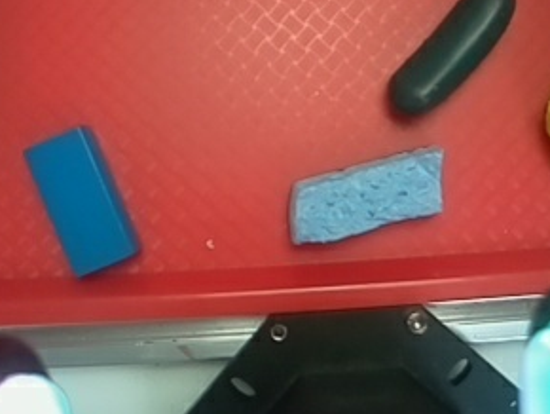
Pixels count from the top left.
**the depth at the red tray at (x=201, y=69)? Answer in centimetres.**
27.1 cm

**How much distance lies between the point at (x=42, y=35) and the red tray at (x=201, y=69), point to point? Answer in centimetres.**
7.2 cm

**Check whether the distance from the camera to the point at (x=42, y=35) exceeds 17 cm. (Y/N)**
Y

**What is the distance between the camera and the point at (x=207, y=194)? Answer in centimetres.**
27.3 cm

**The point at (x=101, y=54) is how far from the camera? Answer in centimetres.**
27.1 cm

**What is the depth value of the point at (x=139, y=94)? Answer in centimetres.**
27.1 cm

**From the camera, how far is the point at (x=158, y=133)? Answer in centimetres.**
27.2 cm

